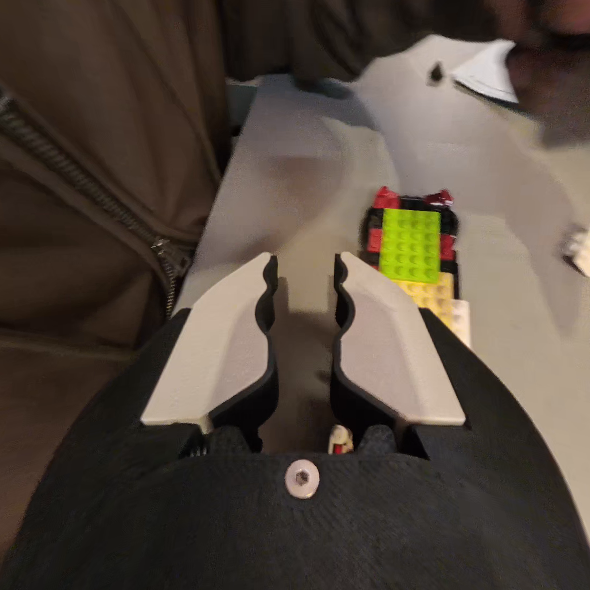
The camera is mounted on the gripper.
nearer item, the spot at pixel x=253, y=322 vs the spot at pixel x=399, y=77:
The spot at pixel x=253, y=322
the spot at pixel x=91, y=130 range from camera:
14.3 centimeters
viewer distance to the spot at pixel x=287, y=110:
25.8 centimeters
